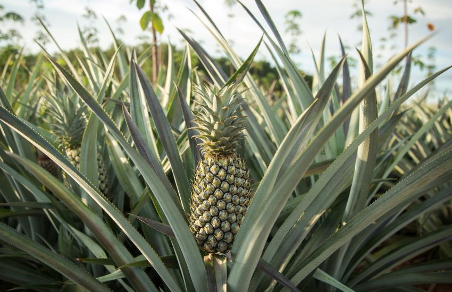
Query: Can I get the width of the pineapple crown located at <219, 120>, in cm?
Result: 9.5
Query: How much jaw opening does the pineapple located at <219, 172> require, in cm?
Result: 9.2
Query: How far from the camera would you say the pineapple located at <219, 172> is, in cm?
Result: 75.3
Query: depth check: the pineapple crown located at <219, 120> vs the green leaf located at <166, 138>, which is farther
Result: green leaf
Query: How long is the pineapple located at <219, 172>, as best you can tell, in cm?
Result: 29.5
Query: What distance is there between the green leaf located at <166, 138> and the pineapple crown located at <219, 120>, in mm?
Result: 176
